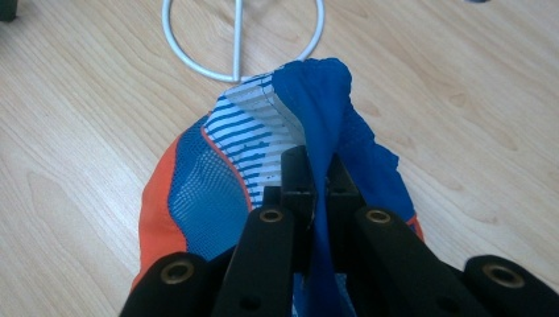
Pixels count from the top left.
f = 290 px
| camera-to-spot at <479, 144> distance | 22.6cm |
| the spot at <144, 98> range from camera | 22.7cm |
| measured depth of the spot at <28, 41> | 23.5cm |
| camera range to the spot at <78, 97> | 22.5cm |
